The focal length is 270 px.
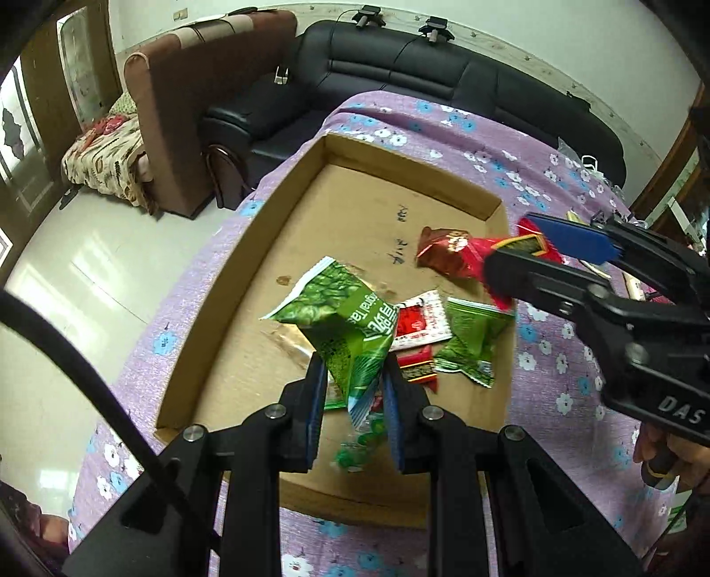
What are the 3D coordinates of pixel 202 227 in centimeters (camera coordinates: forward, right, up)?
(117.9, -74.6, 32.1)

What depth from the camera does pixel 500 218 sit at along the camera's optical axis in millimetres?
241

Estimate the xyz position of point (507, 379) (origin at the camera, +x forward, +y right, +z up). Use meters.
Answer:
(0.159, 0.106, -0.059)

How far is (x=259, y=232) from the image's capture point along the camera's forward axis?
198 millimetres

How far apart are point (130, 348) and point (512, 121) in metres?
1.950

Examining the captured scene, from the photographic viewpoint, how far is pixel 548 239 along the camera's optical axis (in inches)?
4.56

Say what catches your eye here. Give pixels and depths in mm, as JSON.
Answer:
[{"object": "black sofa", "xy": [443, 75], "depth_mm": 867}, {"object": "open cardboard box", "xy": [283, 221], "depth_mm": 228}, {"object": "green bag", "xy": [350, 323], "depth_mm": 89}, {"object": "brown armchair", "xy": [186, 105], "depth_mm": 728}, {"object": "purple flowered cloth", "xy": [543, 166], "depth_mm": 357}, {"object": "dark red pouch", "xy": [443, 254], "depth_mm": 209}]

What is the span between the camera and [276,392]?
0.167 meters

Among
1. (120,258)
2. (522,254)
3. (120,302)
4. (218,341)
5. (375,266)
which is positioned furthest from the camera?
(120,258)

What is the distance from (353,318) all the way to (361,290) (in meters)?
0.015

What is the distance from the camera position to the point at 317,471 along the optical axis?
147 mm

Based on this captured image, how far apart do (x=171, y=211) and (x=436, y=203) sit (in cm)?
140.7

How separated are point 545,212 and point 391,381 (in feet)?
1.283

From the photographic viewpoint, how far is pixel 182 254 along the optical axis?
109.6 centimetres

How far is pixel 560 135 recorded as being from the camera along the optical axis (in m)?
0.838

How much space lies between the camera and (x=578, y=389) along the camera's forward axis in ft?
0.635

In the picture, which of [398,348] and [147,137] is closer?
[398,348]

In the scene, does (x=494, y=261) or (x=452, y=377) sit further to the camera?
(x=452, y=377)
